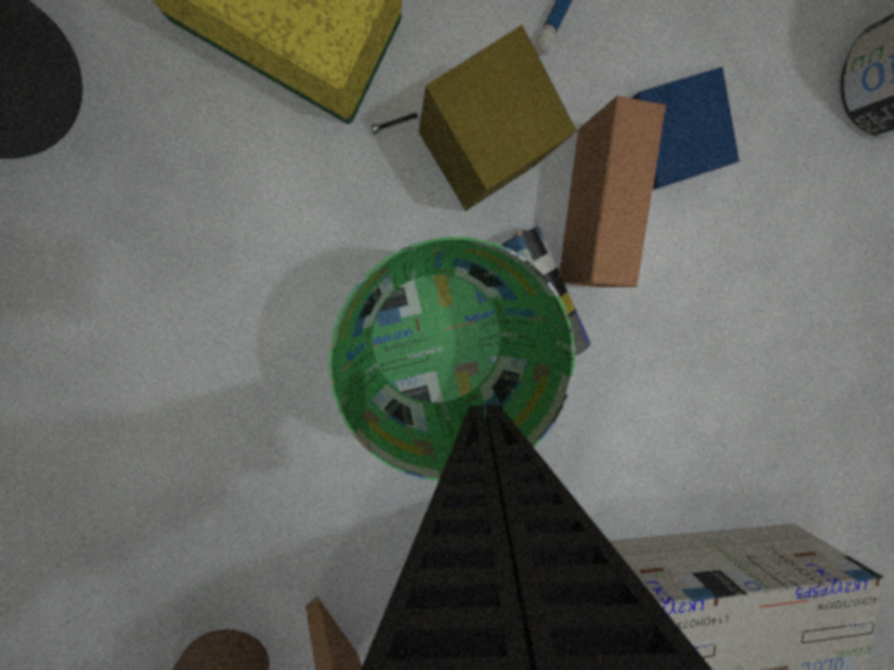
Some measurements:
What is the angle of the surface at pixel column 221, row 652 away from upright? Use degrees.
About 4 degrees
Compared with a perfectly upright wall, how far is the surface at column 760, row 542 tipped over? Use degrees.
About 0 degrees
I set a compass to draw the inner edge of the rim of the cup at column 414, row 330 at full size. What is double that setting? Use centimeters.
About 9.2 centimeters
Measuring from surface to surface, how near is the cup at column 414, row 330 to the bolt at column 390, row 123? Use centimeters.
About 7.0 centimeters
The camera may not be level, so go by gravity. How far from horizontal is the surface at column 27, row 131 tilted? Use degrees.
About 89 degrees
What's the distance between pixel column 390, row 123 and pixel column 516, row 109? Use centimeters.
About 6.7 centimeters
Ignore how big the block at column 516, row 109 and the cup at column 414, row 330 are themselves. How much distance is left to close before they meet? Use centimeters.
About 2.4 centimeters
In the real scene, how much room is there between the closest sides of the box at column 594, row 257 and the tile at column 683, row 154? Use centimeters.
About 1.0 centimeters
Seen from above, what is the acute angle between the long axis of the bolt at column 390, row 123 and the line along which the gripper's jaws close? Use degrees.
About 19 degrees
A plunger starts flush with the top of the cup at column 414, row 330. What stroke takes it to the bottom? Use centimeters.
About 6.5 centimeters
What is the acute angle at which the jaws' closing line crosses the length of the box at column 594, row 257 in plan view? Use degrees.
About 83 degrees
